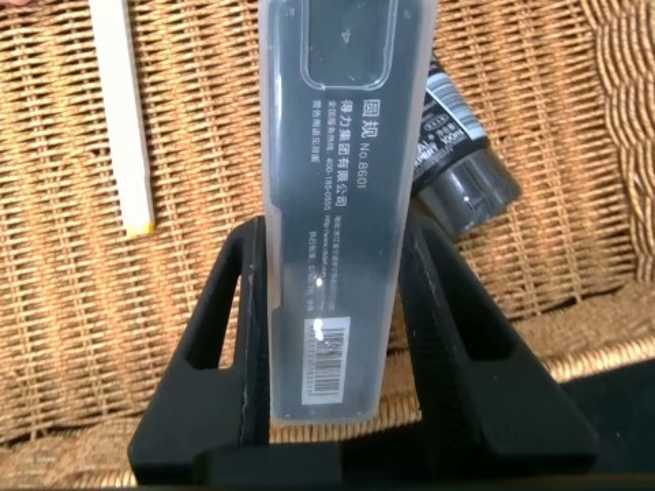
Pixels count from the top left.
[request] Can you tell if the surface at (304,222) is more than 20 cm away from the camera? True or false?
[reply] false
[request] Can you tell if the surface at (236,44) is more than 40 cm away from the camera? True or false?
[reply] false
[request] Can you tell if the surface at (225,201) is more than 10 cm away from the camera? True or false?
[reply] true
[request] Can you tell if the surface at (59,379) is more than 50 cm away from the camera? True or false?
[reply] false
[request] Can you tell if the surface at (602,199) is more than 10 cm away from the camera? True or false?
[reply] true
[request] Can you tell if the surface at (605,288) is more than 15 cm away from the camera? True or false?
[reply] true
